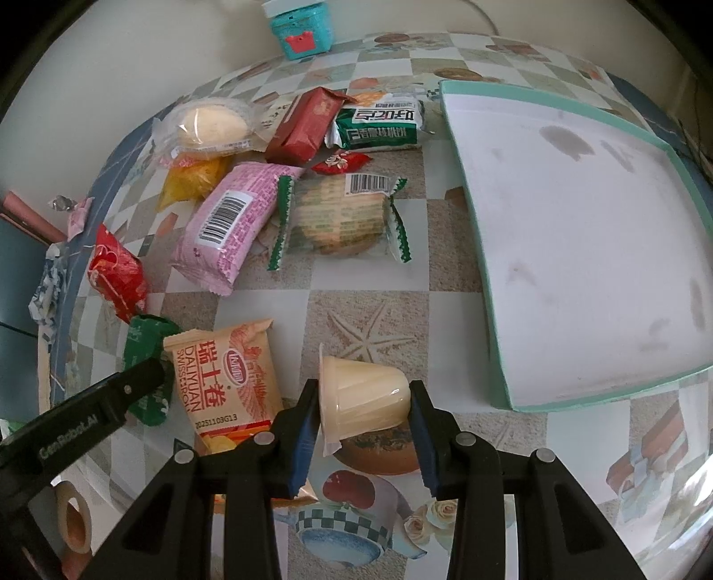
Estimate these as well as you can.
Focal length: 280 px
Tell me how far into the scene the spot at pixel 411,274 sits, measured from the camera. Report lengths in inches. Answer: 6
How much distance separates the camera from the spot at pixel 313,539? Report lengths in inches. Answer: 4
Give the depth of the spot at pixel 392,413 relative to the camera. Report lengths in inches. Answer: 4
The spot at pixel 415,420 is how far from the camera? Report lengths in inches. Answer: 4
Can you tell how far the spot at pixel 217,213 is from the camera? Report lengths in inches. Answer: 5
